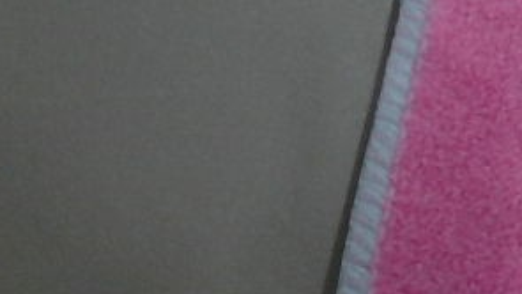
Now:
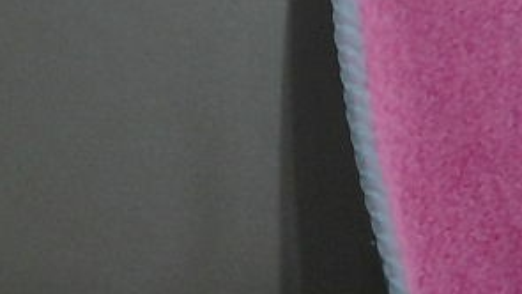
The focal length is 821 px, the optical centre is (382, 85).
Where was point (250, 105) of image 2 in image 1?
[286, 263]
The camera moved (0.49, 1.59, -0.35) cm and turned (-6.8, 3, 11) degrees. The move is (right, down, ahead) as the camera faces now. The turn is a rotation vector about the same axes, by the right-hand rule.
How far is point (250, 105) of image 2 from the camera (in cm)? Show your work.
Same point in image 1: (286, 263)
Lens distortion: small
Corrected for the turn = (286, 263) rotated by (6.8, -3, -11) degrees = (271, 183)
Parallax in y = 183 - 105 = 78 px
Pixels from centre = 183 - 85 = 98 px
Depth = (focal length * move down - pixels from centre * move ahead) / parallax = (821 * 1.59 - 98 * (-0.35)) / 78 = (1305.39 - (-34.3)) / 78 = 1339.69 / 78 = 17.2 cm
